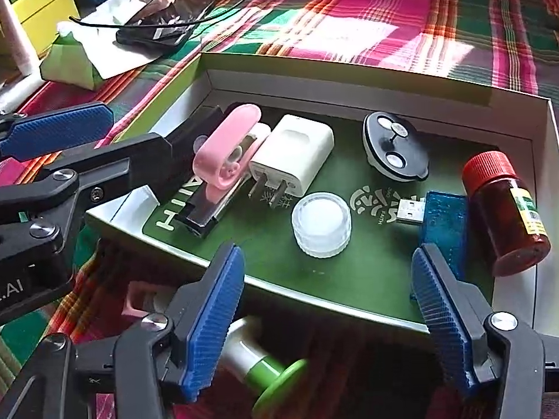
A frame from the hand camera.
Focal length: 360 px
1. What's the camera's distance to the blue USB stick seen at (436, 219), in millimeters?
164 millimeters
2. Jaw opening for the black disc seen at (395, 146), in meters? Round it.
0.05 meters
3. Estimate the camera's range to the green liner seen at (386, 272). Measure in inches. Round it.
6 inches
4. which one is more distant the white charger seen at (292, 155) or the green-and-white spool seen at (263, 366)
the white charger
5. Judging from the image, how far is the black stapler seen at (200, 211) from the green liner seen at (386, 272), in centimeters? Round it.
10 centimeters
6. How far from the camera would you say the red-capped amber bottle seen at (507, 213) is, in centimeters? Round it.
14 centimeters
